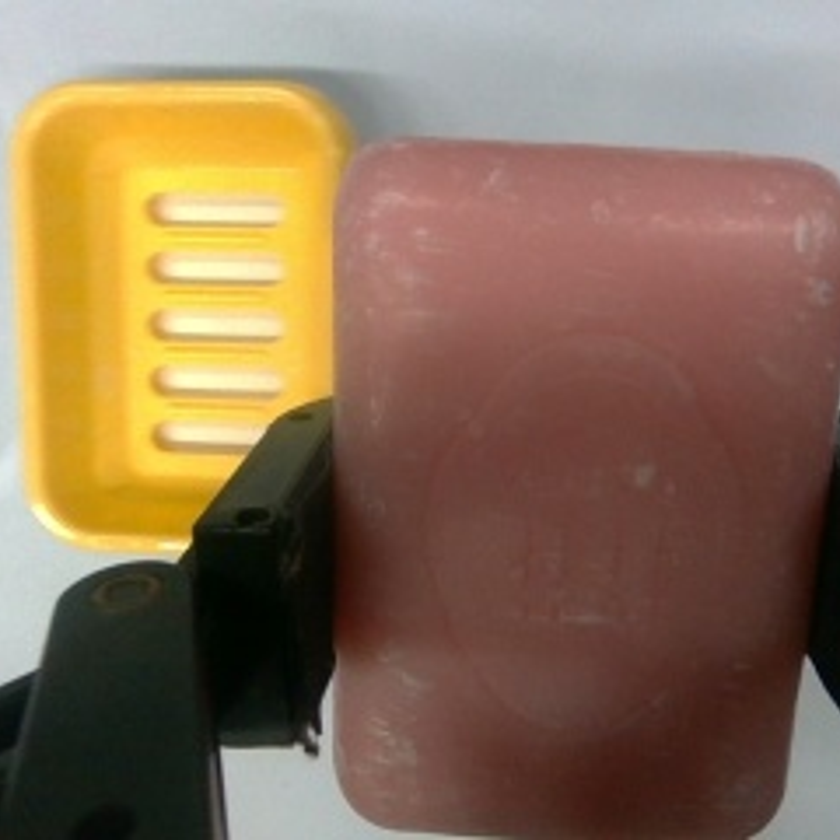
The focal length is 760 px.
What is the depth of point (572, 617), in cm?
8.0
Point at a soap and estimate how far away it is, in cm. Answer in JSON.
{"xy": [596, 292], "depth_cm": 7.3}
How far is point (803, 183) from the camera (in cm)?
7.4
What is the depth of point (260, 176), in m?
0.226
